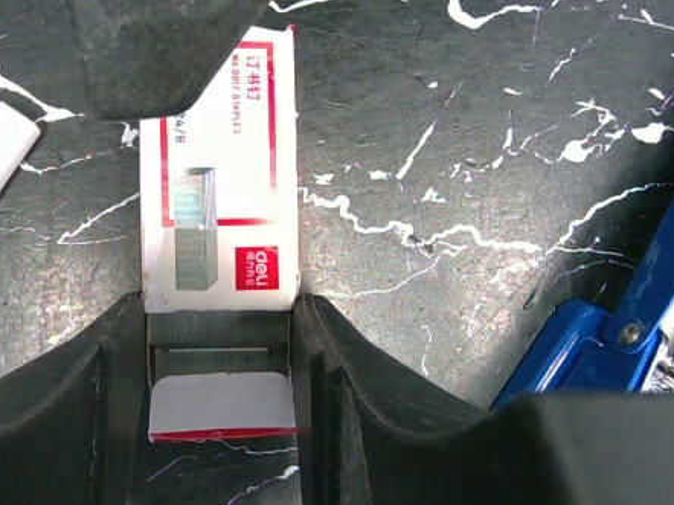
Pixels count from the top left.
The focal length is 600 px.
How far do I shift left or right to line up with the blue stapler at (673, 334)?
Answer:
right by 10.5 centimetres
